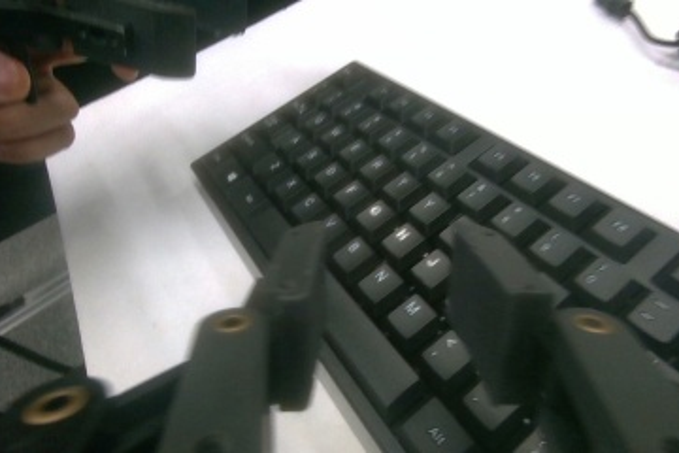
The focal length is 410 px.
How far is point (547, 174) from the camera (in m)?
0.167
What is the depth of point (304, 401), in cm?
7.4
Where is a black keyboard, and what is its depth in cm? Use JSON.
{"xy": [363, 159], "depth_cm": 20.1}
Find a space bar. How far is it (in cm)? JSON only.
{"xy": [381, 372], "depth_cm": 13.6}
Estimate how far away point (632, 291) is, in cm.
13.3
